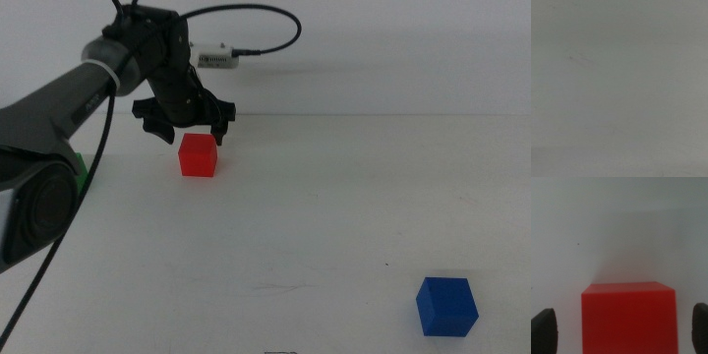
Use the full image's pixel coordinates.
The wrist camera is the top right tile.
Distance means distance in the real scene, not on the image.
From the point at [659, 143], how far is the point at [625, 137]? around 1.1 inches
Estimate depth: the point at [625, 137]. around 13.7 inches
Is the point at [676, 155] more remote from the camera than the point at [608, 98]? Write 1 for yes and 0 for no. 0
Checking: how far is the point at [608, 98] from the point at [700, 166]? around 4.3 inches
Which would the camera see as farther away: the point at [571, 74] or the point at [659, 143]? the point at [571, 74]
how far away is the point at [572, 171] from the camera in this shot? around 12.4 inches
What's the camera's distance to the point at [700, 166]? around 12.8 inches
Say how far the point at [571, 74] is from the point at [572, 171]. around 5.1 inches
